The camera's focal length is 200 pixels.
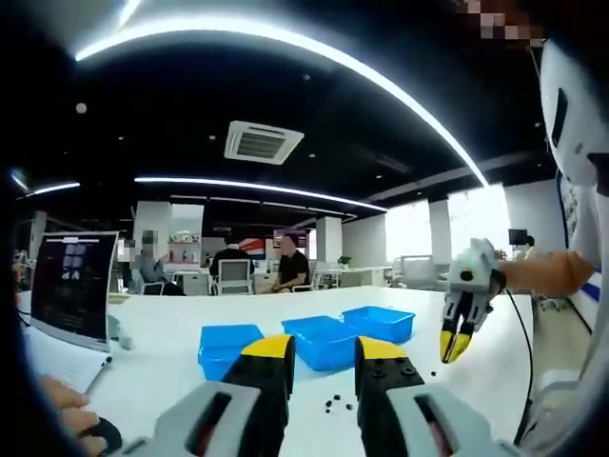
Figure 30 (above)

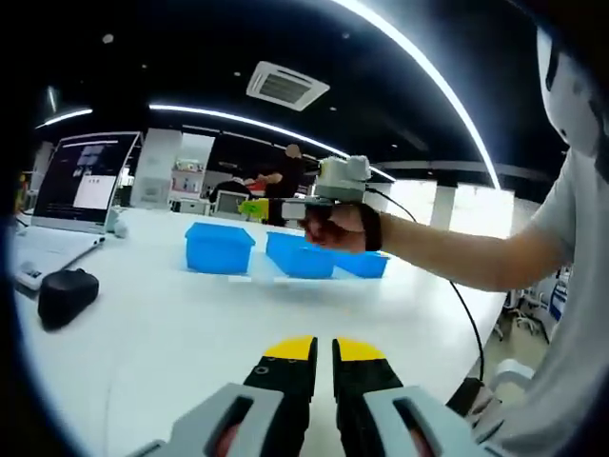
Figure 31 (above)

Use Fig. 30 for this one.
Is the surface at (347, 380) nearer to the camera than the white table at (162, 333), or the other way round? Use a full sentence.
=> The nearer to the camera, of the white table at (162, 333) and the surface at (347, 380), is the surface at (347, 380).
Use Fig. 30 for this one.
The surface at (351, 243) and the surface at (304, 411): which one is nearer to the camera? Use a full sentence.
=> Comparing the surface at (351, 243) and the surface at (304, 411), the smaller distance from the camera belongs to the surface at (304, 411).
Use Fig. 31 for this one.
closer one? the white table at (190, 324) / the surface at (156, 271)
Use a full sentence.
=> Between the white table at (190, 324) and the surface at (156, 271), the lens is nearest to the white table at (190, 324).
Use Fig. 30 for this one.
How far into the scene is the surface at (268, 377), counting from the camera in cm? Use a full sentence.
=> The image puts the surface at (268, 377) at a depth of 7 cm.
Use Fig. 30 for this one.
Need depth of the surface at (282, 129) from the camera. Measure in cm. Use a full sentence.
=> The surface at (282, 129) appears at a camera distance of 210 cm.
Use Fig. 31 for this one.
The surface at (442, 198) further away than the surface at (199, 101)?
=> yes
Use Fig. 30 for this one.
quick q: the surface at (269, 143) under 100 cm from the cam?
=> no
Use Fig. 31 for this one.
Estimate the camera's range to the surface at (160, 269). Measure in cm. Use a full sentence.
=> By my estimate, the surface at (160, 269) is 23 cm from the camera.
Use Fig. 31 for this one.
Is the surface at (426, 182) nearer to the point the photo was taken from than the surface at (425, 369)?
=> no
